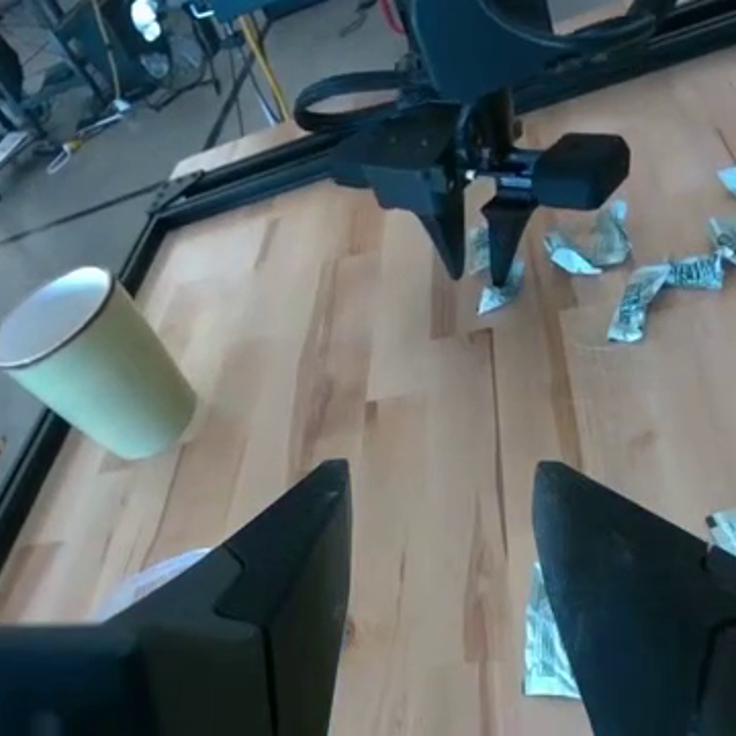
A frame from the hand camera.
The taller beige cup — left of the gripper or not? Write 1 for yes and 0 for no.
1

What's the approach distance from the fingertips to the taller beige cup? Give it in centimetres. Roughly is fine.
About 30 centimetres along the axis.

